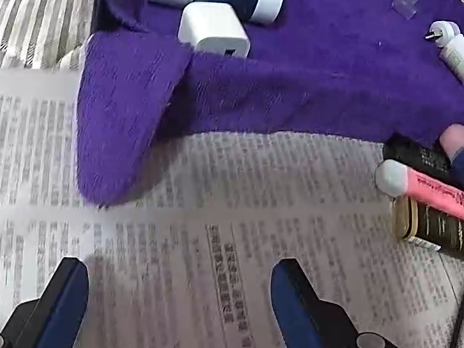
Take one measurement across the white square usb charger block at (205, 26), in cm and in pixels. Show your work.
Physical size ~ 3.0 cm
Endpoints: (181, 22), (245, 33)
Size in the image = sqrt((245 - 181)**2 + (33 - 22)**2) = 65 px
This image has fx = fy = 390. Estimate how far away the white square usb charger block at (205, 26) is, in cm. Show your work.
Distance = focal length * physical size / size in the image = 390 * 3.0 / 65 = 18.0 cm
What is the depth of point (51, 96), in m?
0.167
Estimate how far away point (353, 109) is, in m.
0.170
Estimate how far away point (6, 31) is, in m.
0.189
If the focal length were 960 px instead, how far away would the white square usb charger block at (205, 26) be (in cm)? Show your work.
Distance = focal length * physical size / size in the image = 960 * 3.0 / 65 = 44.3 cm
